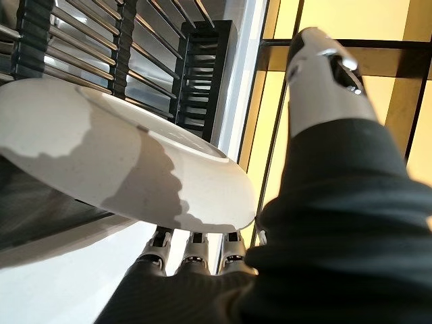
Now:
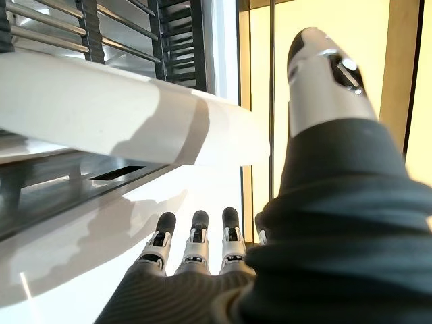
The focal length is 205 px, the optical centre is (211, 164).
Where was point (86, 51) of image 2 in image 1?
[110, 79]
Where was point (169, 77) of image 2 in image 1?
[180, 113]
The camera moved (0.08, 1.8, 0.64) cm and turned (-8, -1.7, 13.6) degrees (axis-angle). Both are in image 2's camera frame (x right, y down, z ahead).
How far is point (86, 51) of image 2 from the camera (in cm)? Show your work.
Match in image 1: (110, 79)
Lens distortion: small
With the camera's turn undone = (110, 79) rotated by (8, 1.7, -13.6) degrees = (90, 73)
Shift in y = 73 − 51 = 22 px
Pixels from centre = 73 − 164 = -91 px
Depth = (focal length × move down − pixels from centre × move ahead) / shift = (205 × 1.8 − (-91) × 0.64) / 22 = (369 − (-58.24)) / 22 = 427.24 / 22 = 19.4 cm
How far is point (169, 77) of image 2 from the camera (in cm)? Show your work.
Match in image 1: (180, 113)
Lens distortion: small
With the camera's turn undone = (180, 113) rotated by (8, 1.7, -13.6) degrees = (170, 90)
Shift in y = 90 − 77 = 13 px
Pixels from centre = 90 − 164 = -74 px
Depth = (focal length × move down − pixels from centre × move ahead) / shift = (205 × 1.8 − (-74) × 0.64) / 13 = (369 − (-47.36)) / 13 = 416.36 / 13 = 32.0 cm
